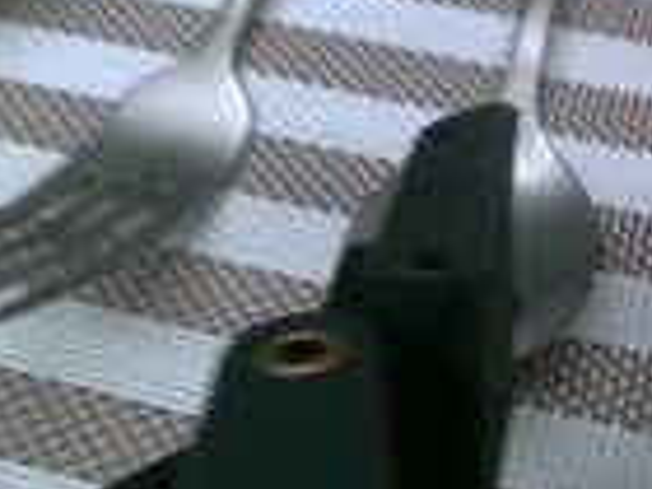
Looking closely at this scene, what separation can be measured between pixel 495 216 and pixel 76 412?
86 mm

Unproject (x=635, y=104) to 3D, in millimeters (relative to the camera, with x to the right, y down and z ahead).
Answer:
(50, -23, 159)

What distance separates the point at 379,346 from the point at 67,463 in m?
0.09

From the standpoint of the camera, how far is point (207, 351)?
0.15 metres

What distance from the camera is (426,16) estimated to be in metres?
0.17

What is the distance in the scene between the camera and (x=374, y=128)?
165mm

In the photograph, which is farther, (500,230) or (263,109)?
(263,109)

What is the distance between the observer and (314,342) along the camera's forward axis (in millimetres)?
73

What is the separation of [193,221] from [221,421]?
98 millimetres

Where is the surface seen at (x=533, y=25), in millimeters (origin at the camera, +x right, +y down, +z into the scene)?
(35, -37, 168)

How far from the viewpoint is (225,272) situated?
0.514ft

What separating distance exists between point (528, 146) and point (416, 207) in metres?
0.07

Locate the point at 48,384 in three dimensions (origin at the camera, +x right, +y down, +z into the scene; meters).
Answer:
(-0.036, 0.018, 0.153)

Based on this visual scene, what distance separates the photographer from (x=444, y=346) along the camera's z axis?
0.241 feet

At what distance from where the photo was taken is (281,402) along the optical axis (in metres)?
0.07

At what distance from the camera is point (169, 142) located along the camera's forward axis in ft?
0.55

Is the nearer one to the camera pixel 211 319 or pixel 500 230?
pixel 500 230

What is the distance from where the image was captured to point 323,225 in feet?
0.52

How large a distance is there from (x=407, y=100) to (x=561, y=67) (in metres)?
0.03
